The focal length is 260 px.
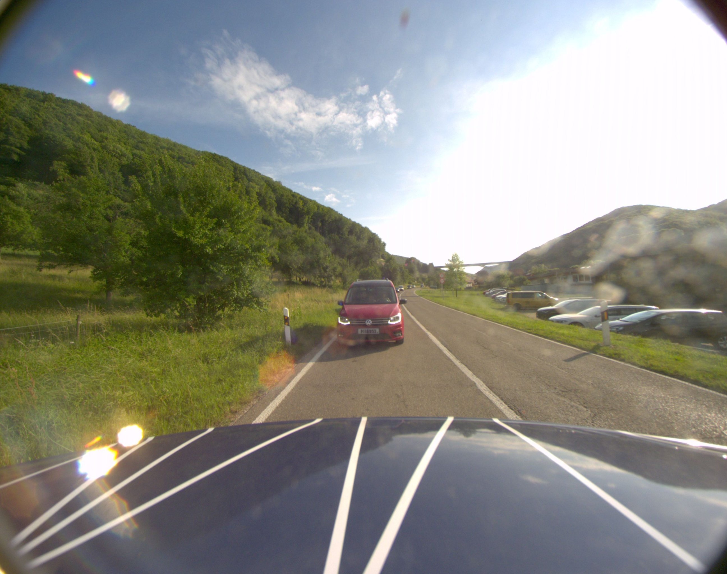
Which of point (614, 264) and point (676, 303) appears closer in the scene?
point (676, 303)

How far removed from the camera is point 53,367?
4618mm

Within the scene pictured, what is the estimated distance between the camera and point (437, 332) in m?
9.02

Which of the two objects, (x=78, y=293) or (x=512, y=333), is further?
(x=78, y=293)

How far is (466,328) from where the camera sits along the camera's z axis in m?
9.73

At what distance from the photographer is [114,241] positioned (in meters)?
16.0

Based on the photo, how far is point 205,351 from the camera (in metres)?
5.84

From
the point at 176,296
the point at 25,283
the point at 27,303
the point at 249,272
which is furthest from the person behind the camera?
the point at 25,283

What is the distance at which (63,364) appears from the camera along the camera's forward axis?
547cm

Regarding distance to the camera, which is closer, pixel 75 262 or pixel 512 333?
pixel 512 333

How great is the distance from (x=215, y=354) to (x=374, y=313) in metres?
4.08

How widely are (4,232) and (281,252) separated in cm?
3100

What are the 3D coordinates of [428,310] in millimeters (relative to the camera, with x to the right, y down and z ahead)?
(4333, 1385, 17256)

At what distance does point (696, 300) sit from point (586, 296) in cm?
2211

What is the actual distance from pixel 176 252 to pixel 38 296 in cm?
1308

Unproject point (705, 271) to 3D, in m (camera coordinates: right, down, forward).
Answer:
(27.38, -1.45, 20.52)

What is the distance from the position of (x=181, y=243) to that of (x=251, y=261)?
88.4 inches

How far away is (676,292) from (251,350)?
3282 centimetres

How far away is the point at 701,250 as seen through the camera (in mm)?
20579

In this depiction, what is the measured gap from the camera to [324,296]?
2662 cm

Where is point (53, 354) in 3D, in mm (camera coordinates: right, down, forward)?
(-6769, 1400, 5558)

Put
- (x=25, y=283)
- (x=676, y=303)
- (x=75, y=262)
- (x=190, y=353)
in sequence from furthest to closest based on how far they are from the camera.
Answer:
(x=676, y=303) > (x=25, y=283) > (x=75, y=262) > (x=190, y=353)

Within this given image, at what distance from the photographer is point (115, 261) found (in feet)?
51.8
